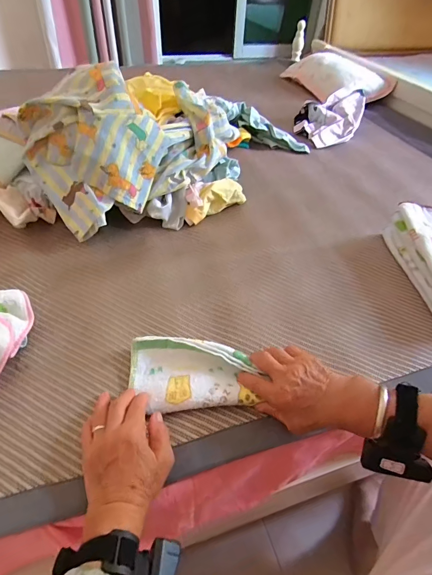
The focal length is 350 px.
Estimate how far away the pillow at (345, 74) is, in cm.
131.3
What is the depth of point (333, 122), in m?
1.060
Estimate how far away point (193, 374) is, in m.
0.460
